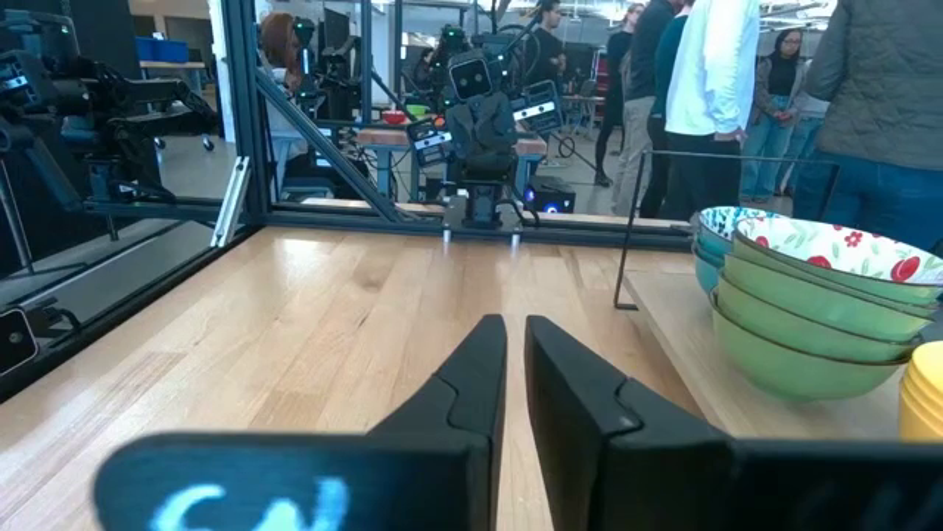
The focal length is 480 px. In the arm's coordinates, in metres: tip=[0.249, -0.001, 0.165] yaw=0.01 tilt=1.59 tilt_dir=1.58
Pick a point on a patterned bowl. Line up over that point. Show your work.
Patterned bowl: pixel (856, 258)
Going straight down, the gripper lands: below the picture
Gap right in the picture ≈ 0.269 m
Gap up in the picture ≈ 0.228 m
Picture right, in the arm's axes = (cos(yaw), sin(yaw)) = (cos(0.01), sin(0.01)) = (1.000, 0.010)
Picture up, in the arm's axes = (-sin(yaw), cos(yaw)) = (-0.010, 1.000)
Move = gap right · picture right + gap up · picture up = 0.269 · (1.000, 0.010) + 0.228 · (-0.010, 1.000) = (0.267, 0.231) m
New position = tip + move = (0.249, -0.001) + (0.267, 0.231) = (0.516, 0.230) m
Length of the move = √(0.267² + 0.231²) = 0.353 m
Lined up before moving (within 0.02 m)? 0.353 ≥ 0.02, so no
